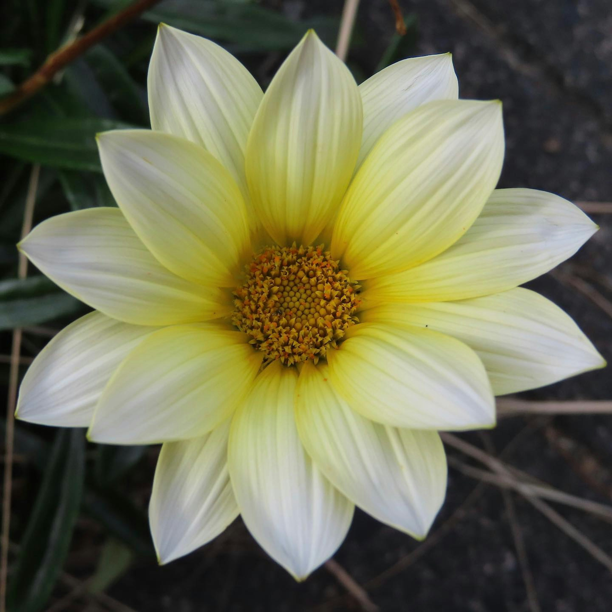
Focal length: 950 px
Q1. Determine the distance from the flower petal at (505, 335) to the yellow disc floret at (295, 303).
A. 2.0 inches
B. 1.4 inches
A1. B

Q2. To pick up the yellow disc floret at (295, 303), how wide is it across? In inches, please.
A2. 0.7 inches

Q3. I'm curious how wide the flower petal at (505, 335) is. In inches, please.
A3. 0.5 inches

Q4. Tell me how long the flower petal at (505, 335) is, end to end.
A. 0.8 inches
B. 1.2 inches
A4. B

Q5. Say the depth of the yellow disc floret at (295, 303).
A. 5.6 inches
B. 8.9 inches
A5. A

